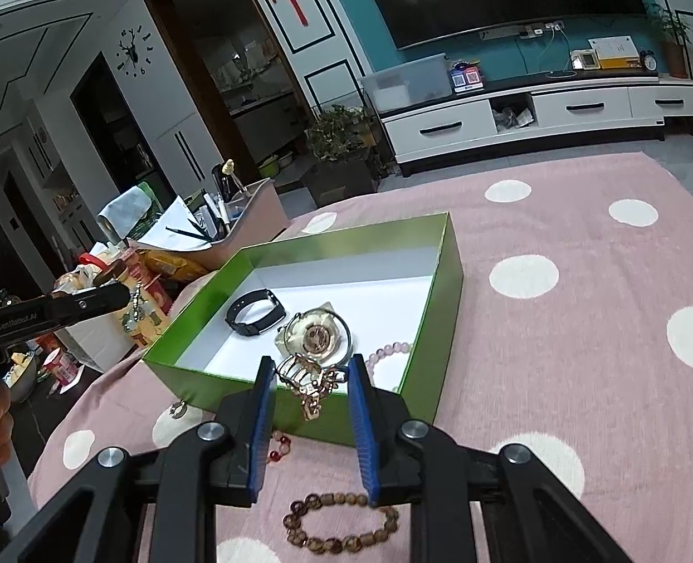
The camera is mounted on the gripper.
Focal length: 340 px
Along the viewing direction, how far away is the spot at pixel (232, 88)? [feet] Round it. The range from the camera to the spot at pixel (232, 88) is 12ft.
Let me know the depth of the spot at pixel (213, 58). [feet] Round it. The range from the camera to the spot at pixel (213, 58) is 11ft.
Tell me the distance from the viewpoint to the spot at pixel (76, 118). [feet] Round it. From the lens, the spot at pixel (76, 118) is about 9ft away.
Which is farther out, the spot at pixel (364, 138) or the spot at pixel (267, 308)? Of the spot at pixel (364, 138) and the spot at pixel (267, 308), the more remote from the camera is the spot at pixel (364, 138).
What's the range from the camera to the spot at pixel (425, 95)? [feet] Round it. In camera coordinates, the spot at pixel (425, 95) has a depth of 5ft.
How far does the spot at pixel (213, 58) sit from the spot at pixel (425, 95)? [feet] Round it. distance from the spot at pixel (425, 95) to the spot at pixel (213, 58) is roughly 11ft
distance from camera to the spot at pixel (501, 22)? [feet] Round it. The scene depth at the spot at pixel (501, 22) is 4ft.
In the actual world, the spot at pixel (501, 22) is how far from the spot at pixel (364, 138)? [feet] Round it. The spot at pixel (364, 138) lies at a distance from the spot at pixel (501, 22) of about 4ft.
